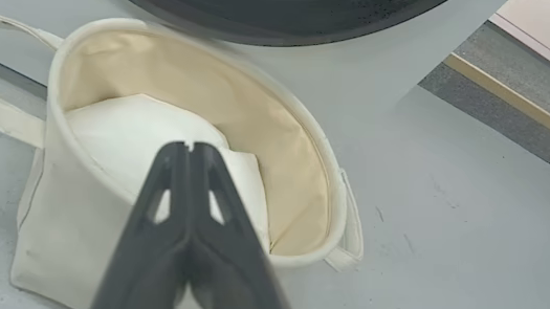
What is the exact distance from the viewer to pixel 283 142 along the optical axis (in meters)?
0.604

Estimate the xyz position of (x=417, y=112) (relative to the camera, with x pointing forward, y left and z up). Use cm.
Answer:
(123.7, -32.1, 9.8)

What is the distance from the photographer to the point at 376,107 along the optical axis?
62.0cm

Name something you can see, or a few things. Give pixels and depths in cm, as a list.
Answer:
- basket (50,240): 43.6 cm

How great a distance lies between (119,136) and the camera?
0.531m

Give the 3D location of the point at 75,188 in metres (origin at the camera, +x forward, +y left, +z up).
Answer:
(0.387, 0.154, -0.027)

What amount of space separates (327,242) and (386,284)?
37.8 centimetres

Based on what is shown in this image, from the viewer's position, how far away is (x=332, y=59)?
576 millimetres

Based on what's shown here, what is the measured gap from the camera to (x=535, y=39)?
161.1 centimetres

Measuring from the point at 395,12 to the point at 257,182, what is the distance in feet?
0.789

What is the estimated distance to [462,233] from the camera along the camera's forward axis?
3.362 ft

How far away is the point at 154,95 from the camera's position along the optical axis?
588 mm

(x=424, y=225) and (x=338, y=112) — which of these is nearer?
(x=338, y=112)

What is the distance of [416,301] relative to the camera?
82.7 cm

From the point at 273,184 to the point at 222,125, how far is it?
0.095 metres

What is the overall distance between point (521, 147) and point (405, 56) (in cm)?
101.2
